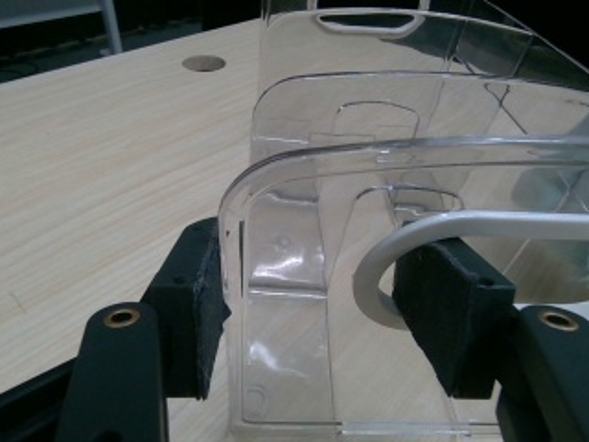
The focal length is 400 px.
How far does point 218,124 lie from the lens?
358 mm

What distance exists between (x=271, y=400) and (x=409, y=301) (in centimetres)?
11.3

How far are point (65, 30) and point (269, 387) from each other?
2414mm

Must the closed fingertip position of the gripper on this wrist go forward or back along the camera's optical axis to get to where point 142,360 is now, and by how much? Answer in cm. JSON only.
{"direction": "back", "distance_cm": 5.6}

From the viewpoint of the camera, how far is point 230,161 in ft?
1.038

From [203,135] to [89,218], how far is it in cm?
12.6

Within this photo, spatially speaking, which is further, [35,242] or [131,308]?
[35,242]

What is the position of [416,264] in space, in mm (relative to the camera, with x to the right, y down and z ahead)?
(27, 10, 89)

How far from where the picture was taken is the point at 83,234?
0.806ft

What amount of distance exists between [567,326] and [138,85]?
0.421 m

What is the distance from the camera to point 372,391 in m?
0.189

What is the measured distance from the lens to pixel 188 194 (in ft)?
0.929

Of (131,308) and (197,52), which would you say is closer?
(131,308)

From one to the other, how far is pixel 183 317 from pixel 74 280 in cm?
18.2

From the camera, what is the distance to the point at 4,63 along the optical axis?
1848mm

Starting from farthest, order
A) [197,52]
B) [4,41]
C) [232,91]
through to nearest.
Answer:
[4,41] → [197,52] → [232,91]

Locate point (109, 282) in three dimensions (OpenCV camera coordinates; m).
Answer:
(-0.105, 0.035, 0.221)

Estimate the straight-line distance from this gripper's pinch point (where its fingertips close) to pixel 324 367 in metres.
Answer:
0.104

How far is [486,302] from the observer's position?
71mm

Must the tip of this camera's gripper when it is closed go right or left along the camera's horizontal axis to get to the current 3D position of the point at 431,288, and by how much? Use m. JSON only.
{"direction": "right", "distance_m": 0.023}

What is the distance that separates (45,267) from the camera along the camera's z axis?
22.4 cm

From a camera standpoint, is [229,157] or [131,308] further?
[229,157]

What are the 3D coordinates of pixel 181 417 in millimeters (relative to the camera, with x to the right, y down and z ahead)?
(-50, 86, 173)

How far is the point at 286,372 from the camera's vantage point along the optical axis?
0.621ft

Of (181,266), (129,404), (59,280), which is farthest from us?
(59,280)

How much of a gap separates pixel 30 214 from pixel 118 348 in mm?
247

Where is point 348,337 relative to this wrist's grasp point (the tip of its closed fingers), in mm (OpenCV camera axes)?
(22, 54, 94)
